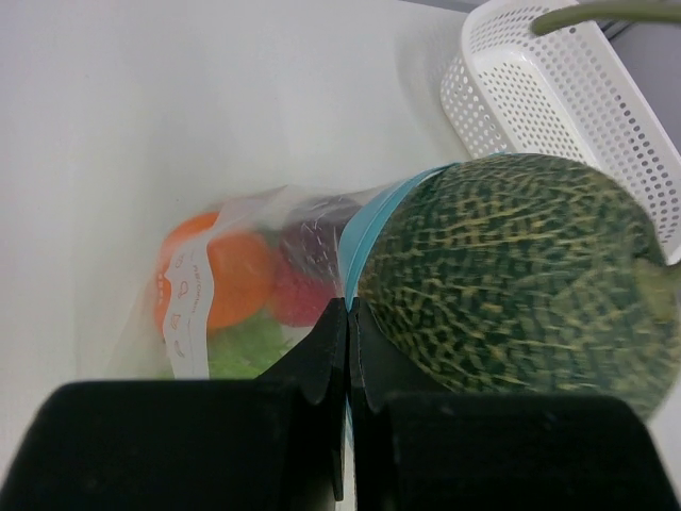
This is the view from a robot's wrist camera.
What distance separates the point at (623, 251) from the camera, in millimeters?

Close to 116 mm.

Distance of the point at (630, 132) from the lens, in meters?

The point at (630, 132) sits about 0.536 m away.

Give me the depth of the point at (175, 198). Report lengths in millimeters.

Maybe 372 mm.

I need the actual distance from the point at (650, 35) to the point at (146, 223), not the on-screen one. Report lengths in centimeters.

Approximately 76.3 cm.

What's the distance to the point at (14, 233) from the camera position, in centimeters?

Its depth is about 32.2 cm.

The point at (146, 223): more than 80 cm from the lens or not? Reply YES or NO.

NO

